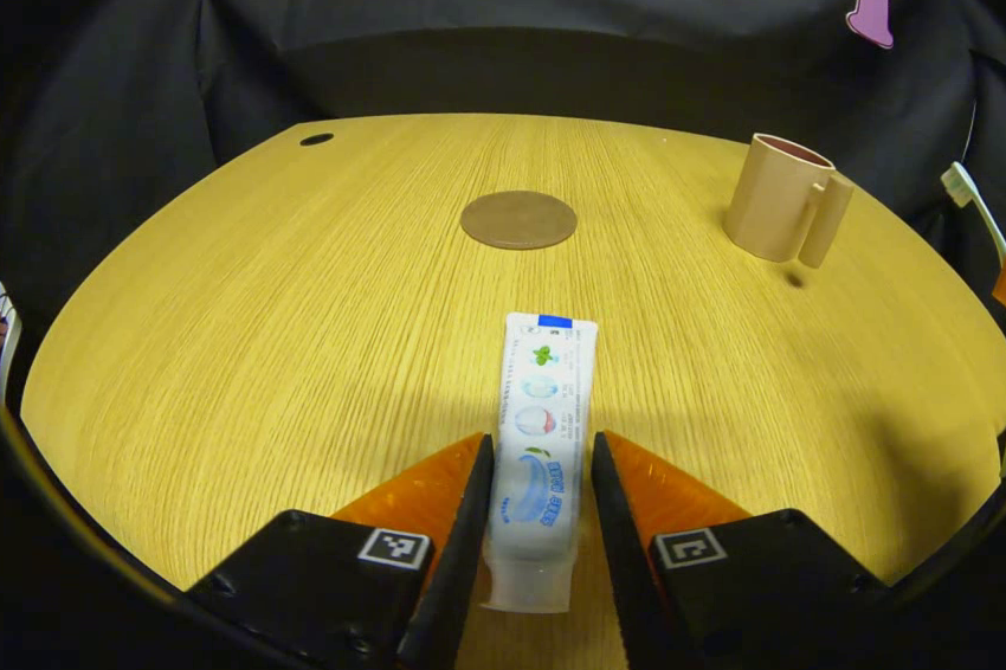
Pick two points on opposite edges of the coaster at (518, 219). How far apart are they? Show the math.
Real size ≈ 8.9 cm
Opposite edges: (460, 220), (576, 220)
Size in the image = 576 - 460 = 116 px
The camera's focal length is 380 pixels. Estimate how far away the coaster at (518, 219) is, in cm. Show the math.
Depth = focal length · real size / size in the image = 380 · 8.9 / 116 = 29.2 cm
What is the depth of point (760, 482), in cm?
12.9
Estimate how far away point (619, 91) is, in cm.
52.5
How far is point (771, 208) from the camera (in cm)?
24.8
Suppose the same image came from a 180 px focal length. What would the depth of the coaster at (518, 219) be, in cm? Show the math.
Depth = focal length · real size / size in the image = 180 · 8.9 / 116 = 13.8 cm
